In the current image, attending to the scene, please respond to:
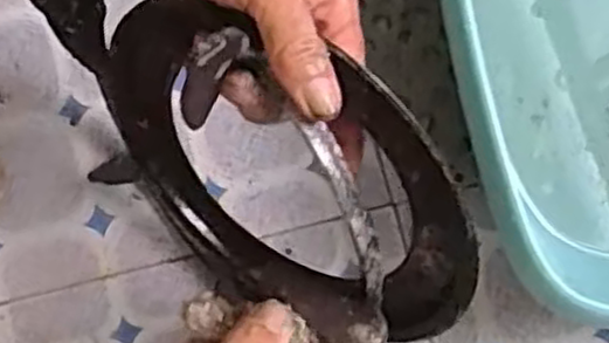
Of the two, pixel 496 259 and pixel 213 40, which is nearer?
pixel 213 40

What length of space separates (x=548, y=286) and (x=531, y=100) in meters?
0.151

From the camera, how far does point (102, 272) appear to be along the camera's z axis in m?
0.555

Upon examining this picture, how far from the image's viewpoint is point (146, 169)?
0.513 meters

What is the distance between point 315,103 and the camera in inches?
13.58

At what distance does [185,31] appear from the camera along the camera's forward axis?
1.333 feet

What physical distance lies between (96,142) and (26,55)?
0.251ft

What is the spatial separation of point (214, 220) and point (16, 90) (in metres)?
0.167

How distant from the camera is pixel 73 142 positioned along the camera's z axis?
0.561m

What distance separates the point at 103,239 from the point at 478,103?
0.255m

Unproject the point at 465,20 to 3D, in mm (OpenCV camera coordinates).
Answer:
(86, -80, 462)

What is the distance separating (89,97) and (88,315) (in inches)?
5.64

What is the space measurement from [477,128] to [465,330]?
160 millimetres

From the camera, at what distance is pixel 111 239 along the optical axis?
55.7 centimetres

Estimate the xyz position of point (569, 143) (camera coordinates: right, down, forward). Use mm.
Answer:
(171, -18, 567)

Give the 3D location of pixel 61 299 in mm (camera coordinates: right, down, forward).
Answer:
(-157, 82, 551)

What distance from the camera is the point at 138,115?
1.606 feet

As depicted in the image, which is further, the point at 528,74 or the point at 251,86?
the point at 528,74

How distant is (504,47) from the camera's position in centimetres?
56.3

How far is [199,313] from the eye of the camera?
1.254 ft

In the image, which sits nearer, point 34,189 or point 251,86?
point 251,86
